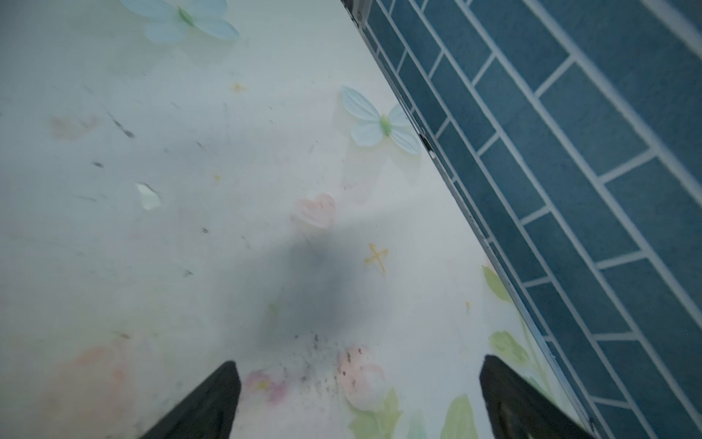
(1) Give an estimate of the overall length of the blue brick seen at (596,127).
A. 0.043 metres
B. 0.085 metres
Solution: B.
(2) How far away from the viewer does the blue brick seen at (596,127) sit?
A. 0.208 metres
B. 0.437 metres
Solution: A.
